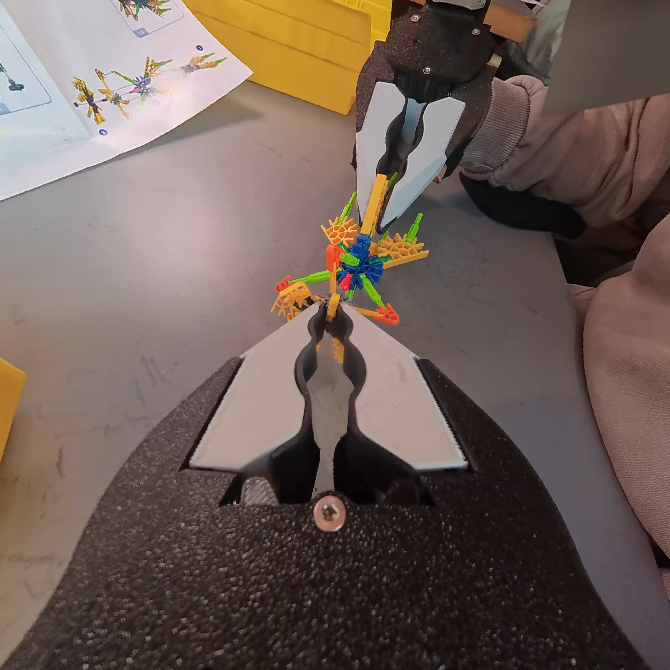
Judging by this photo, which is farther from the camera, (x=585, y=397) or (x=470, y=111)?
(x=585, y=397)

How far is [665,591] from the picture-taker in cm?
16.8

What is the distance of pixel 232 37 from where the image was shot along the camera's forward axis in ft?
1.15

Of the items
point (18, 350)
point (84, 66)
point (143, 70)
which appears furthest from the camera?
point (143, 70)

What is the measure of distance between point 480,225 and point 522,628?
363 mm

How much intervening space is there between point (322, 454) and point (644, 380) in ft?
0.76

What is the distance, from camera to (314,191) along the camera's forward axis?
296mm

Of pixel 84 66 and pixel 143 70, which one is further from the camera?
pixel 143 70

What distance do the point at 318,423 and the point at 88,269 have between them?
0.19 metres

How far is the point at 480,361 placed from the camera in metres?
0.23

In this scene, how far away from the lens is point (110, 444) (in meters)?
0.15

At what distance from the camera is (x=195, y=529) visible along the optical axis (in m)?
0.05

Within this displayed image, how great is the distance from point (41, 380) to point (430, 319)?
0.26 m

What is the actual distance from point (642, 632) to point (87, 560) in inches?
10.56

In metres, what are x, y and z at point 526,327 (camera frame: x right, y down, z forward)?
(0.175, -0.007, 0.257)

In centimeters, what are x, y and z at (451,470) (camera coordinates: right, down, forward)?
(2.6, 3.1, 6.4)

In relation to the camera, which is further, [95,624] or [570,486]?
[570,486]

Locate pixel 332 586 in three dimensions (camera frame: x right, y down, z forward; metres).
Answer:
(0.000, 0.039, 0.043)

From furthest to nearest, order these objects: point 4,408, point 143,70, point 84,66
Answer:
1. point 143,70
2. point 84,66
3. point 4,408

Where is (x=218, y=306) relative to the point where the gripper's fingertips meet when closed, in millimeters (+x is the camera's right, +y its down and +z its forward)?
(-85, -6, 51)

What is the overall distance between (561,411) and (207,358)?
10.43 inches

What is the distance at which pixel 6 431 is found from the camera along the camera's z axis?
0.12m

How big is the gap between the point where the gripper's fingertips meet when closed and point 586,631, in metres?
0.13

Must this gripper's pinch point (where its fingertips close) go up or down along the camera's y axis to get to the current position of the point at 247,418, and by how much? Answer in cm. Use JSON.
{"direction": "down", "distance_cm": 3.7}

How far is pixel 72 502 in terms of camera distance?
0.13m

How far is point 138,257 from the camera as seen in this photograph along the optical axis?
0.21 m

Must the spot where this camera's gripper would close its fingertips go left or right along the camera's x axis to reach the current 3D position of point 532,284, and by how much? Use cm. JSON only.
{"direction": "right", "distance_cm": 20.5}
